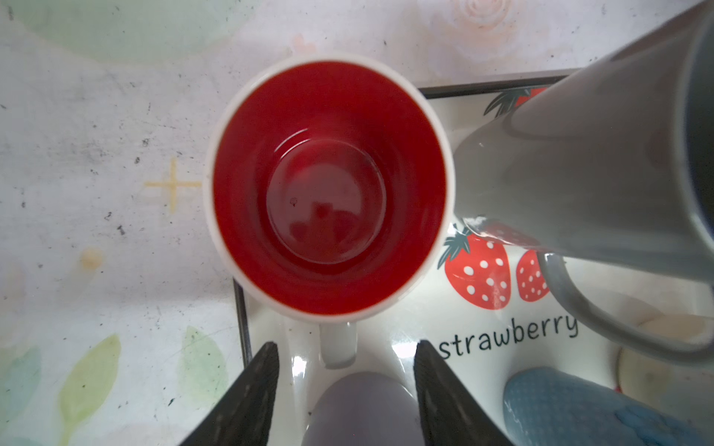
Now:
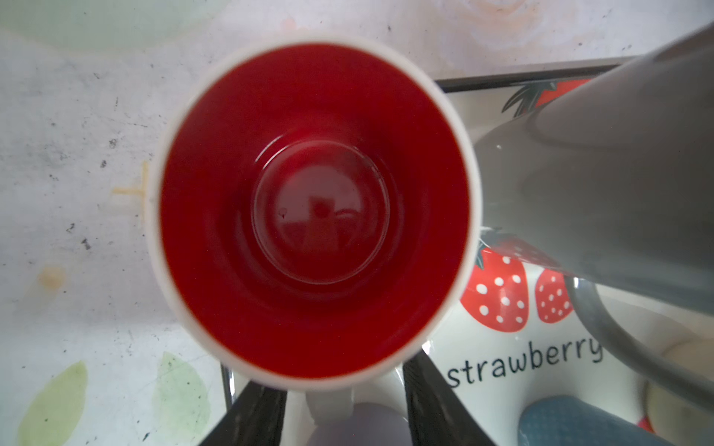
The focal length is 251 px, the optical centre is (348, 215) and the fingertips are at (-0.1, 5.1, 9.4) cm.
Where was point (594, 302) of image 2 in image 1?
[561, 274]
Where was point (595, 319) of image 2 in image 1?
[562, 289]
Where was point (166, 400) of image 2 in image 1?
[189, 369]
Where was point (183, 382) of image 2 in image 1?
[205, 353]
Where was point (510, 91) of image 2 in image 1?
[490, 97]
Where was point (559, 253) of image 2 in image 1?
[537, 233]
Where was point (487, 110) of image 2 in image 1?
[471, 114]
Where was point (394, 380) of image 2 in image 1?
[390, 351]
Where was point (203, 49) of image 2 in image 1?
[224, 61]
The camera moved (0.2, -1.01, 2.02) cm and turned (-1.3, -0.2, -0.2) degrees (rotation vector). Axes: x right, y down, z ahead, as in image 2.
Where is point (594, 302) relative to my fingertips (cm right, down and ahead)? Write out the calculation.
In image 1: (561, 274)
Lens distortion: small
Corrected for the turn = (561, 274) rotated by (1.3, 0.2, 0.2) degrees = (561, 269)
Shift in x = 561 − 594 = -33 px
Pixels from centre = 561 − 348 = 213 px
Depth = (focal length × move right − pixels from centre × move ahead) / shift = (251 × 0.2 − 213 × 2.02) / (-33) = (50.2 − 430.26) / (-33) = -380.06 / (-33) = 11.5 cm
Right of the camera ≈ 11.3 cm
Down from the camera ≈ 3.8 cm
From the fingertips = (right, down, depth) − fingertips = (11.3, 3.8, 11.5) − (-0.1, 5.1, 9.4) = (11.4, -1.3, 2.1) cm
Between the fingers? no
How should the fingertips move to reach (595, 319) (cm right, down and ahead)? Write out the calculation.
In image 1: (562, 289)
Lens distortion: small
Corrected for the turn = (562, 289) rotated by (1.3, 0.2, 0.2) degrees = (562, 284)
Shift in y = 284 − 319 = -35 px
Pixels from centre = 284 − 215 = 69 px
Depth = (focal length × move down − pixels from centre × move ahead) / shift = (251 × (-1.01) − 69 × 2.02) / (-35) = (-253.51 − 139.38) / (-35) = -392.89 / (-35) = 11.2 cm
Right of the camera ≈ 11.1 cm
Down from the camera ≈ 4.4 cm
From the fingertips = (right, down, depth) − fingertips = (11.1, 4.4, 11.2) − (-0.1, 5.1, 9.4) = (11.2, -0.7, 1.8) cm
Between the fingers? no
